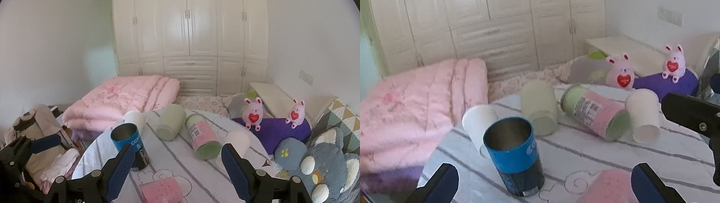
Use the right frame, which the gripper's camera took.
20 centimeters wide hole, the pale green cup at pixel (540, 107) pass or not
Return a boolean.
True
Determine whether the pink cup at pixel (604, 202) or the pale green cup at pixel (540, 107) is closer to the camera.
The pink cup
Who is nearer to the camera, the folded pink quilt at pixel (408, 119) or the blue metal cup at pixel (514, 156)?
The blue metal cup
